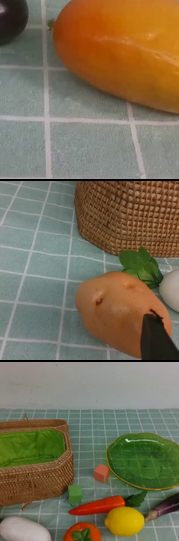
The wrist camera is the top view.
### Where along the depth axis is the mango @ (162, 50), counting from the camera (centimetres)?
26.3cm

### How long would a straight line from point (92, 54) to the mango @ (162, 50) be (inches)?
1.4in

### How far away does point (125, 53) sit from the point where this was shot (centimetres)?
26.4cm

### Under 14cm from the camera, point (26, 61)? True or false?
false

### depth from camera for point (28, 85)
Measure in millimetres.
298mm

